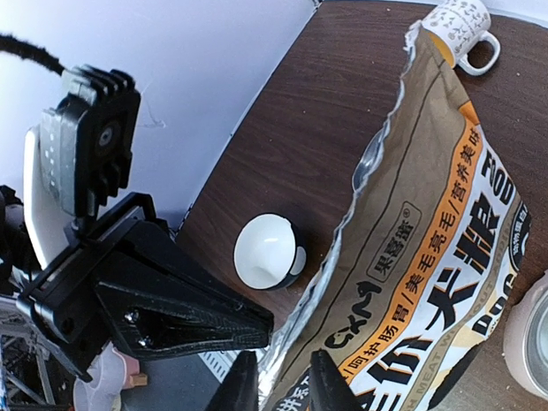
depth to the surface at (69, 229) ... 5 in
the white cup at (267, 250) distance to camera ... 18 in
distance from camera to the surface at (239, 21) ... 23 in
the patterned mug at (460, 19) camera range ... 13 in
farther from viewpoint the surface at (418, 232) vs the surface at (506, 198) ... the surface at (506, 198)
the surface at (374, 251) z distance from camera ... 5 in
